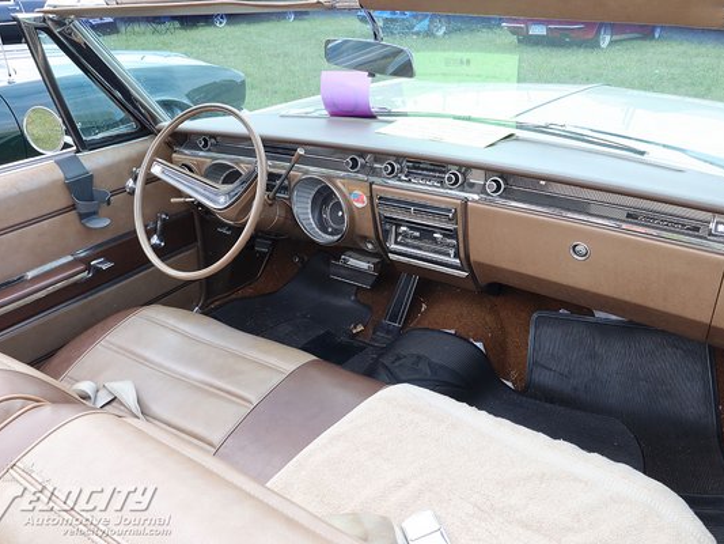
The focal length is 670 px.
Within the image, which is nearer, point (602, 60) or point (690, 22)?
point (690, 22)

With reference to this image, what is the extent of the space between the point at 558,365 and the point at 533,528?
4.25 feet

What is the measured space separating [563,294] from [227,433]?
1.20 meters

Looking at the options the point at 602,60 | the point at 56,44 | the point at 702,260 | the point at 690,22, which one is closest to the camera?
the point at 690,22

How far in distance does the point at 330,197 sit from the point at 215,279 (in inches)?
31.8

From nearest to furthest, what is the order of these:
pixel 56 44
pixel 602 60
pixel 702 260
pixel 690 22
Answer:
1. pixel 690 22
2. pixel 702 260
3. pixel 602 60
4. pixel 56 44

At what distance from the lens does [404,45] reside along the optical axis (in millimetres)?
2493

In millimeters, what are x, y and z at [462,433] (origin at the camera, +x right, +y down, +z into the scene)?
(239, 383, 1602)

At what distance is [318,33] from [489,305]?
1.27 meters

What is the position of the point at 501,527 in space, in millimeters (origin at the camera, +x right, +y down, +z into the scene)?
(276, 502, 1328)

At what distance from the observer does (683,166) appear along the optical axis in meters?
1.96

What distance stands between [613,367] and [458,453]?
1.17m

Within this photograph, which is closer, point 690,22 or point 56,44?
point 690,22

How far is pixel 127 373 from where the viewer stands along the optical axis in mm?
1987

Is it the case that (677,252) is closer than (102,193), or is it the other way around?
(677,252)

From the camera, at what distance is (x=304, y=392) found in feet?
5.93

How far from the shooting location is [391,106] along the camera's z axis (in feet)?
8.90

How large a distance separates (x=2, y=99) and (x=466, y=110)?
2.45m

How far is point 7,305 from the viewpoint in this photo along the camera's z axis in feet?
7.55

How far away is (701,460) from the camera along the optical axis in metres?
2.16

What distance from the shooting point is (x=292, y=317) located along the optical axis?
3073 millimetres

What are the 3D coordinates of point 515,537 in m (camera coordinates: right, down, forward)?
(0.30, 0.51, 1.31)

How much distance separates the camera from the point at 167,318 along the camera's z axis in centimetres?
219
